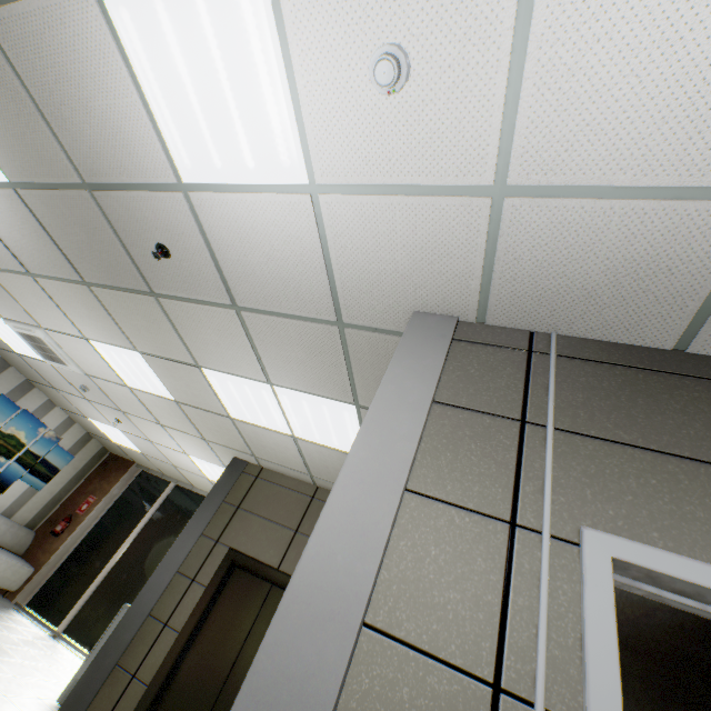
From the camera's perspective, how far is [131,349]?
4.54 meters

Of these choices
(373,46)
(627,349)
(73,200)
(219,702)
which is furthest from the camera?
(219,702)

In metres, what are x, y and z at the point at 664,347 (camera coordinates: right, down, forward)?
(1.64, -0.04, 1.88)

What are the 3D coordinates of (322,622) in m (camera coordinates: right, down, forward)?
(-0.11, 0.90, 1.20)

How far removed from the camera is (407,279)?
7.25ft

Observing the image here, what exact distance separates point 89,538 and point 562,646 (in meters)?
10.4

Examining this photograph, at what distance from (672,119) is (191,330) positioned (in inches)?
146

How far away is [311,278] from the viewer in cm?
251

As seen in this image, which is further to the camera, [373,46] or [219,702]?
[219,702]

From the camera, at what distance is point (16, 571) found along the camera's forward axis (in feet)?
24.0

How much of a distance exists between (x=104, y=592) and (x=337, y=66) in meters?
9.86

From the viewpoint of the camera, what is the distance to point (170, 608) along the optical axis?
14.5 ft

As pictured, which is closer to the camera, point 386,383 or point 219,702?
point 386,383

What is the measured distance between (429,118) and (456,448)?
1490mm

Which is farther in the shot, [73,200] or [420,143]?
[73,200]

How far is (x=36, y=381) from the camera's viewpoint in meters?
7.55

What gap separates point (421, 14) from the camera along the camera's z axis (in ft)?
4.47

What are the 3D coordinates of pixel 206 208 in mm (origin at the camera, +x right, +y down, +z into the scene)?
(-1025, -1009, 2438)

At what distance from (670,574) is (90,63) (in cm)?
360

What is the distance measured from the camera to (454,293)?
2.15 metres

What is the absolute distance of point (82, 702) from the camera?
12.7 ft

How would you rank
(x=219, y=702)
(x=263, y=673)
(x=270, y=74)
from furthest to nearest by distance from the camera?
1. (x=219, y=702)
2. (x=270, y=74)
3. (x=263, y=673)

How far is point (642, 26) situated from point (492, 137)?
1.74 ft
